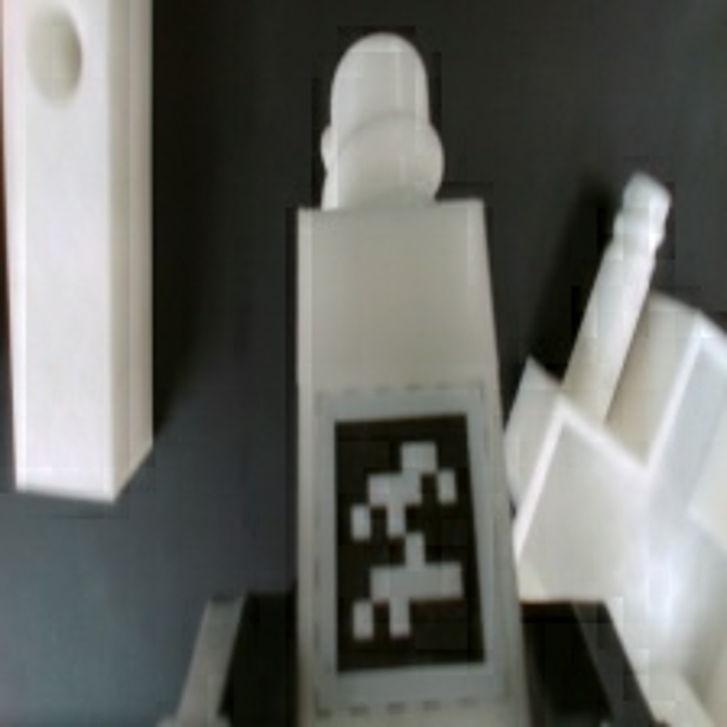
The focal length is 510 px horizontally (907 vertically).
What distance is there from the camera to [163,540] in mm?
194

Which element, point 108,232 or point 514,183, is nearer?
point 108,232

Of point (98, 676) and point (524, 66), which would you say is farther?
point (98, 676)

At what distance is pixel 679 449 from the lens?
0.19 m

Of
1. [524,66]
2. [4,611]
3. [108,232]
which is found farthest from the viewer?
[4,611]

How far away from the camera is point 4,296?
0.18 m

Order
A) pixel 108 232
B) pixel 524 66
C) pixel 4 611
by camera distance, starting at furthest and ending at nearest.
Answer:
pixel 4 611 → pixel 524 66 → pixel 108 232

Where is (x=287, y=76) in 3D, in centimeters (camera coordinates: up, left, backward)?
(5.4, 2.8, -17.6)

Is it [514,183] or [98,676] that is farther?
[98,676]

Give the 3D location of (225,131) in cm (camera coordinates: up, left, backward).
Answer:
(4.4, 5.0, -17.8)

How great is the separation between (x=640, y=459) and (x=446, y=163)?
0.08m

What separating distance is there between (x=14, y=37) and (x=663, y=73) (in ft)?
0.68

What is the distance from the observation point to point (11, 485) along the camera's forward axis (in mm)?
191

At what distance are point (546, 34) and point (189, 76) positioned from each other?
122 mm

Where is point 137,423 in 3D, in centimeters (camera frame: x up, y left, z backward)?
(-1.3, 8.0, -17.8)

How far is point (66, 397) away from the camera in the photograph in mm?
157

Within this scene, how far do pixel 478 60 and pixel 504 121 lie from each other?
1.5cm

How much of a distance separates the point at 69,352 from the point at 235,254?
0.05 meters

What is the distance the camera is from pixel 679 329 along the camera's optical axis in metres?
0.16

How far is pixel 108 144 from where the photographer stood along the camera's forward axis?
15.1 centimetres

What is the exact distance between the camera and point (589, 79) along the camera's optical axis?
0.18m

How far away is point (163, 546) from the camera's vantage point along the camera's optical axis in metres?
0.20

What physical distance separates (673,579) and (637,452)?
0.156 feet
